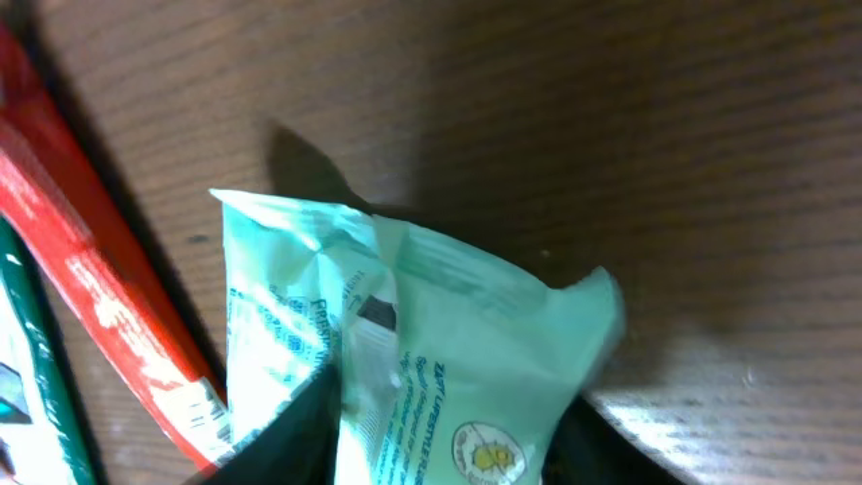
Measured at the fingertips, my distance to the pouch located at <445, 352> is 2.1 centimetres.
